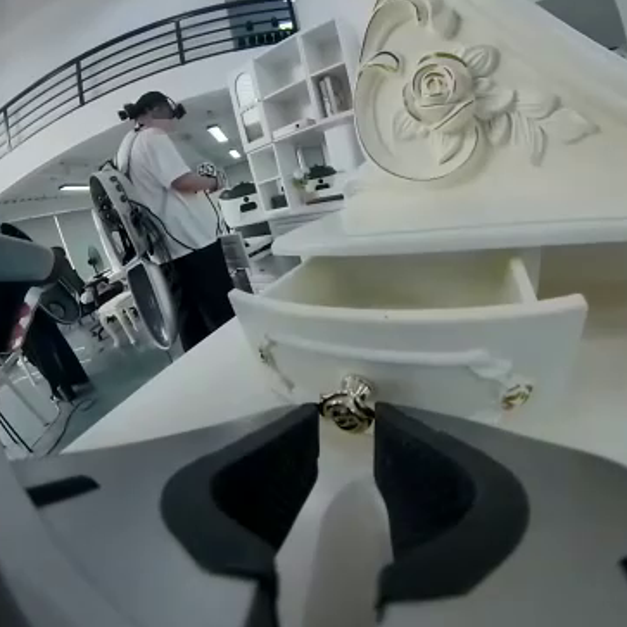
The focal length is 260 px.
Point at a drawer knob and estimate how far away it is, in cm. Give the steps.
Pixel: (348, 406)
Endpoints: (337, 425), (364, 380)
Apparent span = √((364 - 337)² + (425 - 380)²) = 52 px
True span ≈ 2.0 cm
Distance from the camera = focal length · true span / apparent span = 260 · 2.0 / 52 = 10.0 cm
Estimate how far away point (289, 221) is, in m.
1.563
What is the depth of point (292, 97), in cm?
162.1
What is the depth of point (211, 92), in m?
2.540
